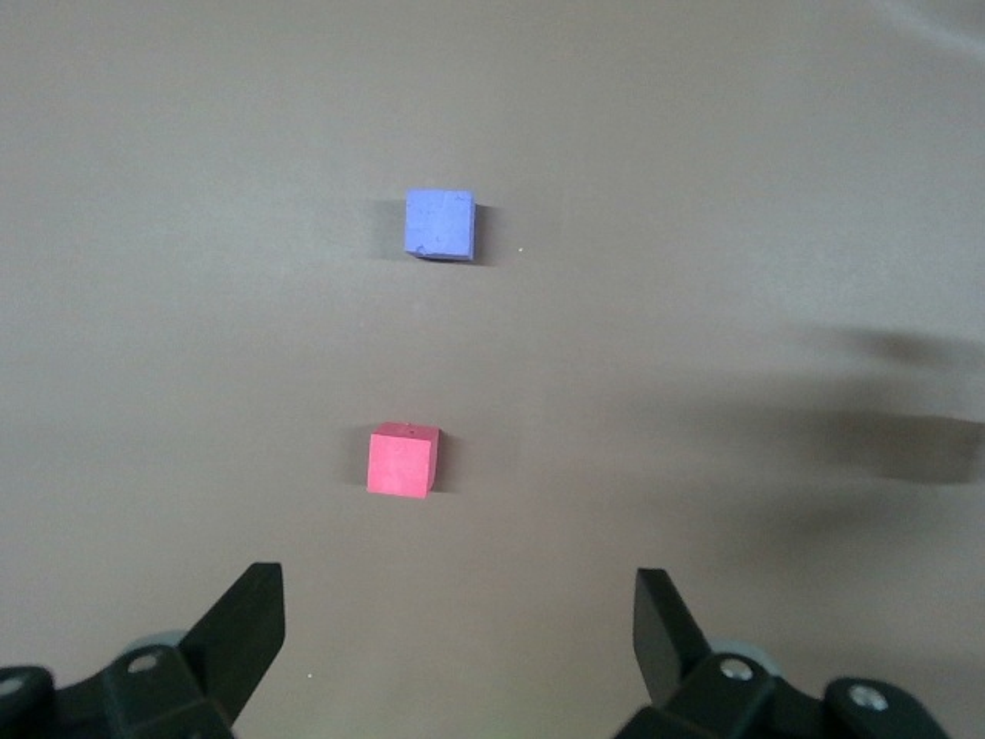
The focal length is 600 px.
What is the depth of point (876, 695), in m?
0.10
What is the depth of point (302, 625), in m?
0.67
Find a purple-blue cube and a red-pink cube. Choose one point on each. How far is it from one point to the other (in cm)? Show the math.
Purple-blue cube: pixel (442, 225), depth ≈ 56.1 cm
Red-pink cube: pixel (405, 462), depth ≈ 58.7 cm
Difference in the image plane ≈ 23.0 cm
Depth difference = 58.7 - 56.1 = 2.6 cm
Total distance = √(difference in the image plane² + depth difference²) = √(23.0² + 2.6²) = 23.1 cm
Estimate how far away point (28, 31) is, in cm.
60.8
